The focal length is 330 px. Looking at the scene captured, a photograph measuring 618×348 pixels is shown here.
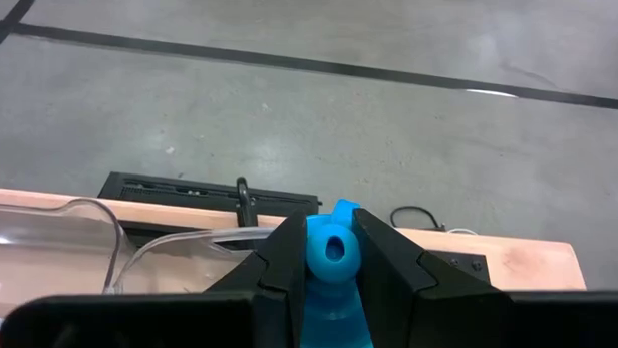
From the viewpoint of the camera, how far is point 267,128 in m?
1.41

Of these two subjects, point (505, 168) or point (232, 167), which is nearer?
point (232, 167)

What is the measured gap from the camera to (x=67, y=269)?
272mm

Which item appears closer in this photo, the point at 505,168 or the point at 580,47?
the point at 505,168

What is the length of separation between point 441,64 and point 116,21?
1.69 metres

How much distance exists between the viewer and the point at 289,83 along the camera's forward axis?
60.80 inches

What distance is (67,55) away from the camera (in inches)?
57.77

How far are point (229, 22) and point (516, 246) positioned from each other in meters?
1.74

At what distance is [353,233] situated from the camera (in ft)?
0.31

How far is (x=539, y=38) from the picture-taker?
1.94m

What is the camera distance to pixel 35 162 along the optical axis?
1214 millimetres

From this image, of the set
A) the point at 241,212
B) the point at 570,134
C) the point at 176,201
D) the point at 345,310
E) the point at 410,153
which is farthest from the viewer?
the point at 570,134

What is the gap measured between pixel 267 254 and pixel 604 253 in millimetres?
1762

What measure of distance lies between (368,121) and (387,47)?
0.53 metres

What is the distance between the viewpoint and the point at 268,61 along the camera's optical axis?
1595 mm

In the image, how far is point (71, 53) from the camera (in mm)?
1477

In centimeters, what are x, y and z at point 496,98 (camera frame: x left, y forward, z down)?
(-95.4, 166.2, -38.4)

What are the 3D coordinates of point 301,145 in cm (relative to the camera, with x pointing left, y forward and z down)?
(3.2, 138.9, -12.0)

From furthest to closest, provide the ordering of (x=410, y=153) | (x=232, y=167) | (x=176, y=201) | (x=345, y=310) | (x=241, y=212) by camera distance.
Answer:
(x=410, y=153) > (x=232, y=167) > (x=176, y=201) > (x=241, y=212) > (x=345, y=310)

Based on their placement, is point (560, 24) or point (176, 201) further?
point (560, 24)

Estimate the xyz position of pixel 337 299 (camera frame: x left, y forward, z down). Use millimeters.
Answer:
(-8, 96, 37)

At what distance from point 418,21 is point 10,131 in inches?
80.63

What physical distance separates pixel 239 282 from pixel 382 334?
0.04m
